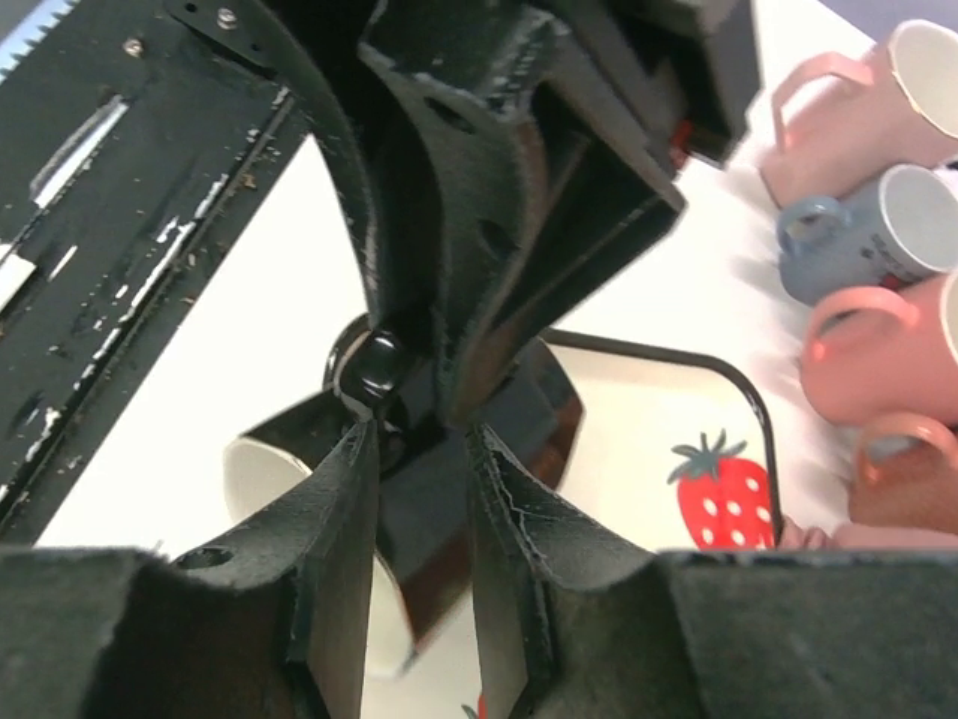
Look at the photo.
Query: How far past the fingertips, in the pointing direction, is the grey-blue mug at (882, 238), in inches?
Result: 7.8
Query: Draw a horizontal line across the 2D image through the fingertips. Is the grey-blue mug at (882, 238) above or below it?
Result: above
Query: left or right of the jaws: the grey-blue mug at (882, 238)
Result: right
